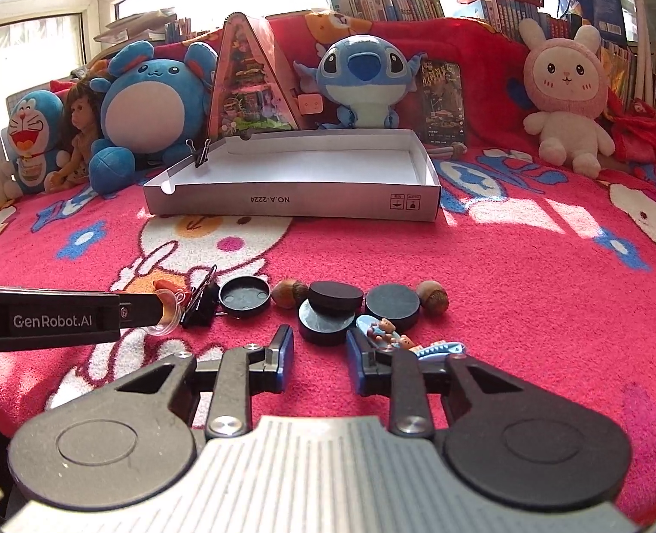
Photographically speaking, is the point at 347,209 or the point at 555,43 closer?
the point at 347,209

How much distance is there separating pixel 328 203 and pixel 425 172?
0.130m

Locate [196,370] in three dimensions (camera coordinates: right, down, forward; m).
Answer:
(-0.039, 0.031, 0.086)

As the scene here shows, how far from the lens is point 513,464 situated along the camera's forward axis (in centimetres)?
4.1

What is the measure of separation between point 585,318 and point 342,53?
445 mm

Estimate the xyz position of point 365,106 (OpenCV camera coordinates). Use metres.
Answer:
(0.057, -0.242, 0.441)

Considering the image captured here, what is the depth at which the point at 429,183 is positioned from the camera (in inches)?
11.81

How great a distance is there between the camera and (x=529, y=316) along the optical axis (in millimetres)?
174

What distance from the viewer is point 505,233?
0.832 feet

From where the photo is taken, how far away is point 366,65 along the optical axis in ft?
1.285

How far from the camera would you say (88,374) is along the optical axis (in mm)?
145

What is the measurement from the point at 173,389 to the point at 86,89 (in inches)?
24.99

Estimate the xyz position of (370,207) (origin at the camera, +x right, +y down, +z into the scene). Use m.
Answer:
(0.038, -0.051, 0.276)

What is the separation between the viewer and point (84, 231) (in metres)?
0.299

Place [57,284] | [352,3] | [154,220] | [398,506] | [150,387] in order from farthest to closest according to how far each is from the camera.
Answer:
[352,3], [154,220], [57,284], [150,387], [398,506]

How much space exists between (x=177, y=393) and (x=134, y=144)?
0.531m

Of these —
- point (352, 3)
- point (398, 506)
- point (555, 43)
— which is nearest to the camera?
point (398, 506)

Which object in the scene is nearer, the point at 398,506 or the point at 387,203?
the point at 398,506

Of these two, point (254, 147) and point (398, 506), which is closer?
point (398, 506)

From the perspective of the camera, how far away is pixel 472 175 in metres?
0.362

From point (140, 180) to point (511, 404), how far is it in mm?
538

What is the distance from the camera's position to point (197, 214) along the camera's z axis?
30.6cm

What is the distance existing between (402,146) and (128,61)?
0.490 m
